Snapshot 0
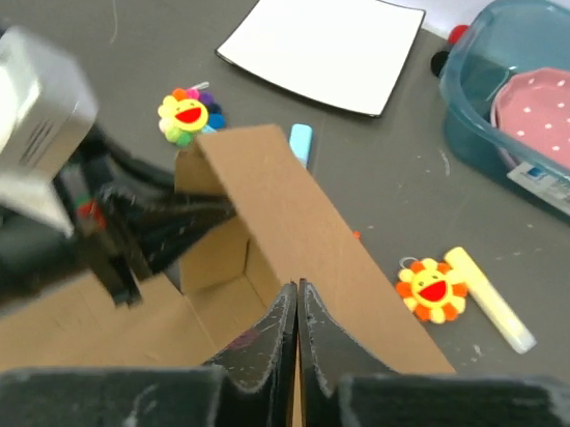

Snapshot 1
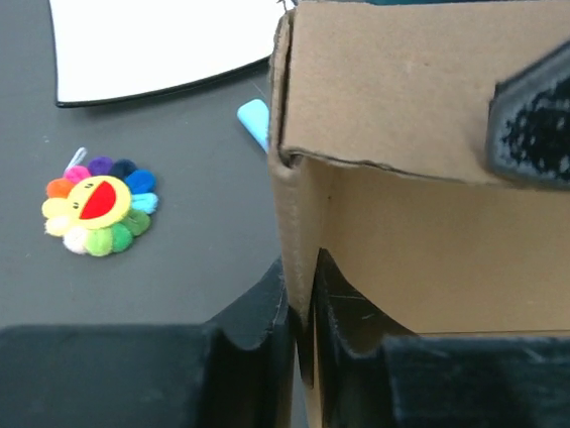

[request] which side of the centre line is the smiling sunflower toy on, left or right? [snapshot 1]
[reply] left
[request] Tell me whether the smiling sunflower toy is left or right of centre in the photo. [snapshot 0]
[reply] right
